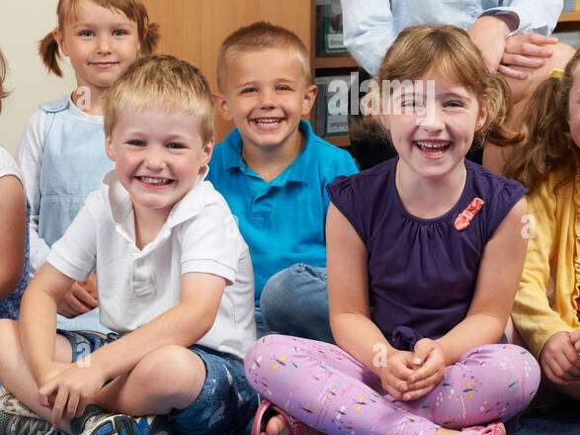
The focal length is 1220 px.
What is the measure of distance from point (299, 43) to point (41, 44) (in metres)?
0.55

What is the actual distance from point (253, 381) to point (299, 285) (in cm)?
26

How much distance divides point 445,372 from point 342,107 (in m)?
0.99

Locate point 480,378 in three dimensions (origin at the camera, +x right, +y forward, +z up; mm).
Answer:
(245, 1560, -206)

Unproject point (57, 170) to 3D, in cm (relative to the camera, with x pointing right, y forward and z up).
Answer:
(-40, 211, 8)

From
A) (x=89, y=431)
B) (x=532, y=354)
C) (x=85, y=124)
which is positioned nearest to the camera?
(x=89, y=431)

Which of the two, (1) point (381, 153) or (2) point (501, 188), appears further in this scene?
(1) point (381, 153)

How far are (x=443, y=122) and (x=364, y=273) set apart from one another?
9.4 inches

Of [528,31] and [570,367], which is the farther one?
[528,31]

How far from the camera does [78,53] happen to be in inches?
84.8

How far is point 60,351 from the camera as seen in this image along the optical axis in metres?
1.67

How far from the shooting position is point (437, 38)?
165 centimetres

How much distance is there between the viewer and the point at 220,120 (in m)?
2.34

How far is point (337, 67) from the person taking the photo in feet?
8.01

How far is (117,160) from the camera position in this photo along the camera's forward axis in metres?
1.67

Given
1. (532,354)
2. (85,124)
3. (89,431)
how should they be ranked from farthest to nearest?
(85,124) > (532,354) > (89,431)

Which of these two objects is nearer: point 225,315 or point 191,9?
point 225,315

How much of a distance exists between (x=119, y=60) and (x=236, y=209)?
40cm

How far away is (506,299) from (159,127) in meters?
0.52

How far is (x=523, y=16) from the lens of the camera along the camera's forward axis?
2.21 metres

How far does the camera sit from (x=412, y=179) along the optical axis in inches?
65.8

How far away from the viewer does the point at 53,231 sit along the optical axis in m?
2.14

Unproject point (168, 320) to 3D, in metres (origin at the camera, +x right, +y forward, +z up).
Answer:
(-0.15, 1.58, -0.13)
